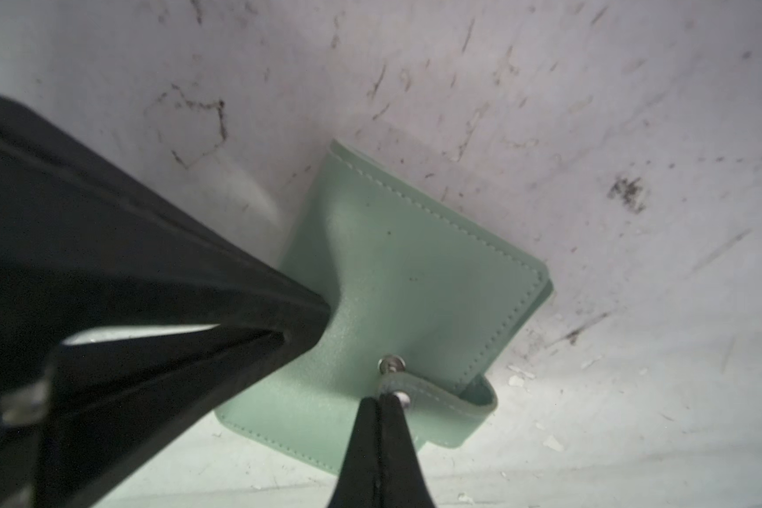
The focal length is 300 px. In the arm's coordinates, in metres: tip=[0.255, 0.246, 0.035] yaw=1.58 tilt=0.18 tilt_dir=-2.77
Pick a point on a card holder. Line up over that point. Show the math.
Card holder: at (416, 270)
Going straight down, the gripper lands at: (382, 367)
Offset right in the image ≈ 0.011 m
Offset up in the image ≈ 0.044 m
Image right, in the arm's axes = (cos(yaw), sin(yaw)) = (cos(1.58), sin(1.58)) = (-0.009, 1.000)
Image up, in the arm's axes = (-sin(yaw), cos(yaw)) = (-1.000, -0.009)
Move = offset right × image right + offset up × image up = 0.011 × (-0.009, 1.000) + 0.044 × (-1.000, -0.009) = (-0.044, 0.011) m
Goal = tip + move = (0.255, 0.246) + (-0.044, 0.011) = (0.211, 0.257) m
Distance to move = √((-0.044)² + 0.011²) = 0.045 m
Lined up to begin with (within 0.02 m)? 0.045 ≥ 0.02, so no
